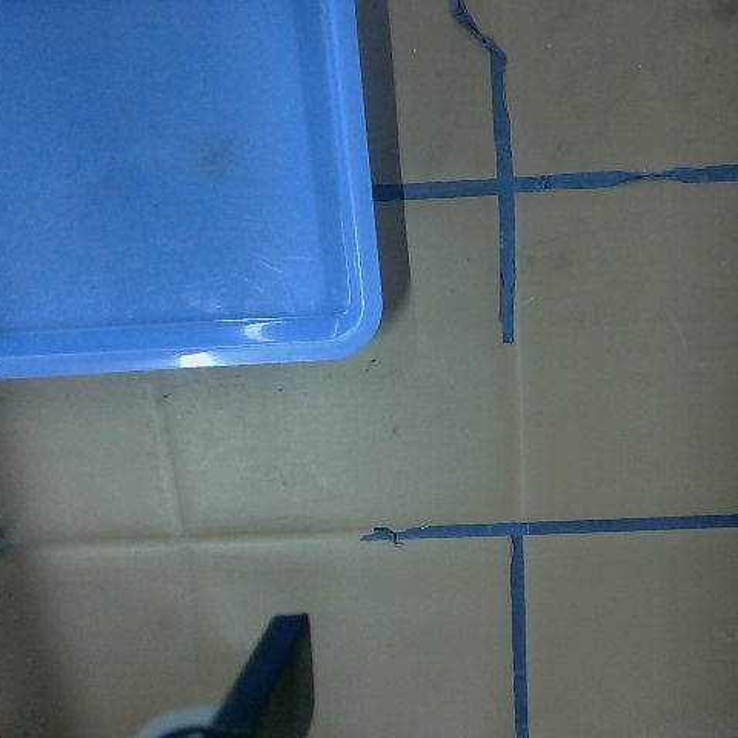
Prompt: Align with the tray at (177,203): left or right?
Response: left

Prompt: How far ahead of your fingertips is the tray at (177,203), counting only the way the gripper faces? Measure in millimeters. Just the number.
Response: 310

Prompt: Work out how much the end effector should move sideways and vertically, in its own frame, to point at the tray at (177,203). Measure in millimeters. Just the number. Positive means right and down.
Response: [-200, -129]

